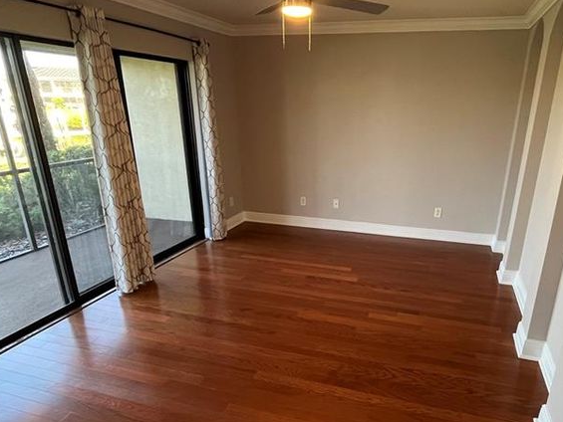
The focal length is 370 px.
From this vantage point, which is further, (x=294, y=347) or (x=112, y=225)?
(x=112, y=225)

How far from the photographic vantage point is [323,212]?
5.04m

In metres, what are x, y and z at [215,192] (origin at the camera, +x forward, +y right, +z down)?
(4.60, -0.72, -0.18)

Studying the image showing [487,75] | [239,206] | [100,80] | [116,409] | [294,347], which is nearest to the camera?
[116,409]

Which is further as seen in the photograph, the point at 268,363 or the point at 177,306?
the point at 177,306

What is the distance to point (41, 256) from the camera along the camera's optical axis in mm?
3279

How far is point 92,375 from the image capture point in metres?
2.42

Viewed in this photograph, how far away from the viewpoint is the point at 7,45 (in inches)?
109

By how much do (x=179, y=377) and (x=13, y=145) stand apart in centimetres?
195

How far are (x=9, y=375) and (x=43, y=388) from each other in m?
0.30

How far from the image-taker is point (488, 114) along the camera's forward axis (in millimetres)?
3908

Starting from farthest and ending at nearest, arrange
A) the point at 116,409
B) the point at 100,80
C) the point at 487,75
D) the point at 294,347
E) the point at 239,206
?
the point at 239,206, the point at 487,75, the point at 100,80, the point at 294,347, the point at 116,409

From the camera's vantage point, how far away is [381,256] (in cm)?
407

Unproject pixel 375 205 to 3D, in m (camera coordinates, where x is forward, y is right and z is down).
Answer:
(4.71, 1.26, -0.05)

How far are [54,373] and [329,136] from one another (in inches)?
142

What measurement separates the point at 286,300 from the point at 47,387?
1.69m

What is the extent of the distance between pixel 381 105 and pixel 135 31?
257 cm

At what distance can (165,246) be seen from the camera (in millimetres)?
4444

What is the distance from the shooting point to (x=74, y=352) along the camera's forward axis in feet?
8.78

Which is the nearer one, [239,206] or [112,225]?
[112,225]

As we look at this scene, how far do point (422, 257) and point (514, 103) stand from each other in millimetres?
1937

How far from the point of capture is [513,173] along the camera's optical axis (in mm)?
3718

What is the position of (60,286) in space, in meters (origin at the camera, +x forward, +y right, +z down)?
(3.26, -1.74, 0.64)
